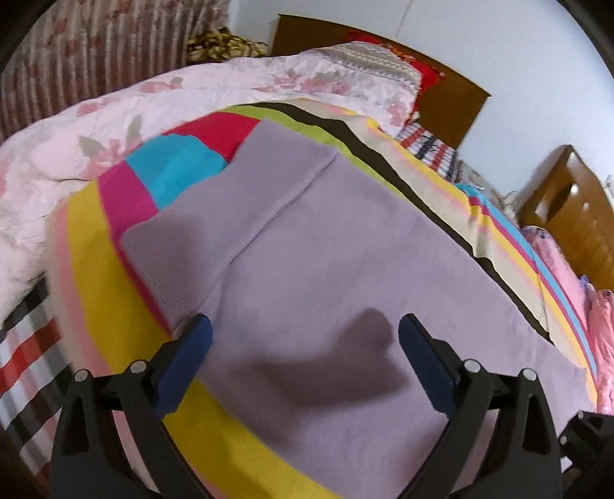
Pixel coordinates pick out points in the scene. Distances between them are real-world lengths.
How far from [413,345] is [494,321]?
112 mm

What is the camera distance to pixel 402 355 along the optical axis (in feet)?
0.358

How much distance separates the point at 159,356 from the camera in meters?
0.068

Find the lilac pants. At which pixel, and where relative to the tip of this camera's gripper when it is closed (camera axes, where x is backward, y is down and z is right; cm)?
(325, 250), offset (0.2, -3.7, 1.1)

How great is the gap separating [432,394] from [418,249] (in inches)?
3.90

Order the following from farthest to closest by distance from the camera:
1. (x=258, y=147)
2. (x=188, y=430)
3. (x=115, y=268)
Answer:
(x=258, y=147)
(x=115, y=268)
(x=188, y=430)

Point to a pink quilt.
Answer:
(76, 145)

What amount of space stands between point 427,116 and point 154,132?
1.430m

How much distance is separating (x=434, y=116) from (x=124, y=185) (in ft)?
5.029

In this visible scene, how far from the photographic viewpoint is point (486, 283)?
14.8 centimetres

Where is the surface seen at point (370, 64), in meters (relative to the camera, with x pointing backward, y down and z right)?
(-0.812, -0.870, 0.300)

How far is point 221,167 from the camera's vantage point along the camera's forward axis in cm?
16.0

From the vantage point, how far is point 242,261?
115 mm

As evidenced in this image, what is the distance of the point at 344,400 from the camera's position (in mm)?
92

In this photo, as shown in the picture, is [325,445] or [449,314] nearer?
[325,445]

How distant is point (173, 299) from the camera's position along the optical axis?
0.329ft

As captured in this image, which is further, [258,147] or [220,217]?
[258,147]

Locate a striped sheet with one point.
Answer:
[87,275]

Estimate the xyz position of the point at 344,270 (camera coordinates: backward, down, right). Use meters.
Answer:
(-0.126, 0.009, 0.021)

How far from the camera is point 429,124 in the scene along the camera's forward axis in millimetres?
1147
